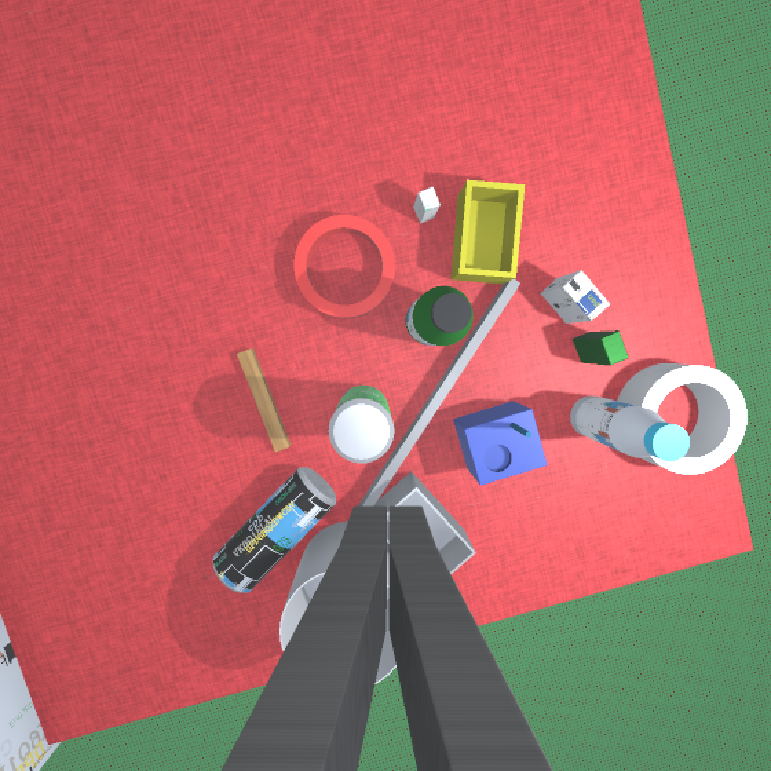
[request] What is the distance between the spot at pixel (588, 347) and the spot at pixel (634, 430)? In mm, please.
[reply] 109 mm
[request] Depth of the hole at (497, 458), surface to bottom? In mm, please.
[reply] 7 mm
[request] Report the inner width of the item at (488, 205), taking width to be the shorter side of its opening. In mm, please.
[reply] 44 mm
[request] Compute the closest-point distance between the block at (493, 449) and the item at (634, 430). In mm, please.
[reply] 55 mm
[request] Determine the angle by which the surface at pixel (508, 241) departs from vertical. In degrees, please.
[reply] 3 degrees
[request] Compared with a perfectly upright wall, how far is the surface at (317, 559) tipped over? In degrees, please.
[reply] 1 degree
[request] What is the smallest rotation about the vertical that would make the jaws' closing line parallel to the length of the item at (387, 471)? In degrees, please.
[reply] 57 degrees
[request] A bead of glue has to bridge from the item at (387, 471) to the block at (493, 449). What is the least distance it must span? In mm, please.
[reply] 25 mm
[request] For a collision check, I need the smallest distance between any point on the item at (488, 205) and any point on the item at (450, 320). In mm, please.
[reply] 23 mm
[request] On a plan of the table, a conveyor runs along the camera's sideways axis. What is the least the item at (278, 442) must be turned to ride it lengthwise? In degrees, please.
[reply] 70 degrees
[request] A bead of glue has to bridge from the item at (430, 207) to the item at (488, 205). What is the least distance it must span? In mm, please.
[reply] 23 mm
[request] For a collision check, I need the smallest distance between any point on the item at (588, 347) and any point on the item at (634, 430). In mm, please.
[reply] 37 mm
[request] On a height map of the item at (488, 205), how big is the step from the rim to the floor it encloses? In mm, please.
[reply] 43 mm
